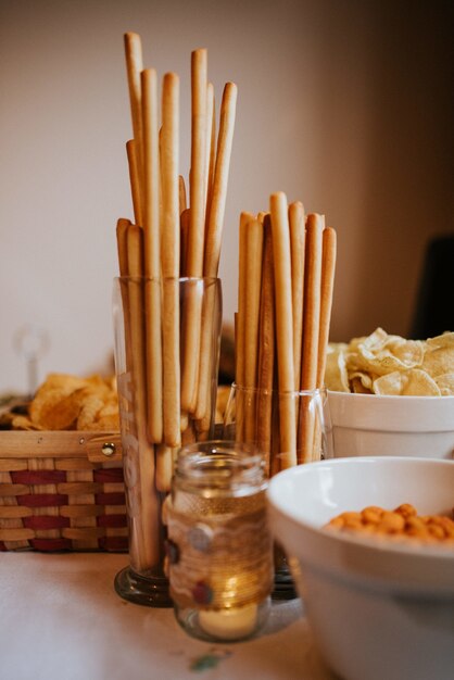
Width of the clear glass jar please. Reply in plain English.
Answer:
The estimated width of the clear glass jar is 0.056 metres.
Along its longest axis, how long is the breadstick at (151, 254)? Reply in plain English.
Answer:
The span of the breadstick at (151, 254) along its longest direction is 0.211 metres.
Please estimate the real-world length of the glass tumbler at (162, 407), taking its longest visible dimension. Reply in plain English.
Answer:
Measured along its longest side, the glass tumbler at (162, 407) is about 0.190 metres.
